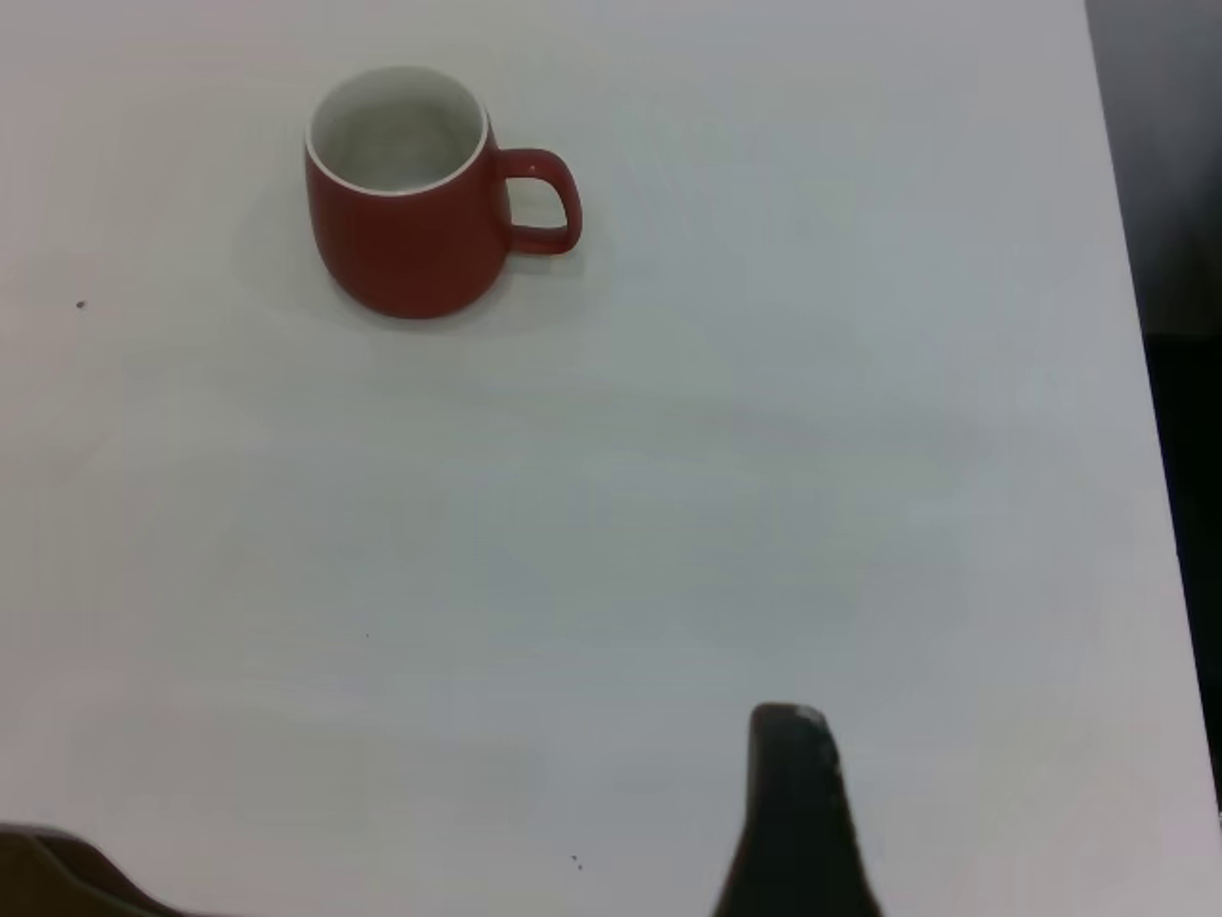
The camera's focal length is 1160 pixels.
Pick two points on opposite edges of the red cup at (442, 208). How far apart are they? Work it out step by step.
Actual size ≈ 11.1 cm
Edge pixels: (368, 71), (486, 290)
Size in the image = √((486 - 368)² + (290 - 71)²) = 249 px
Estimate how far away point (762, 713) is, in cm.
47.2
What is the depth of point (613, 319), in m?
0.57
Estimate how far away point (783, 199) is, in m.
0.61
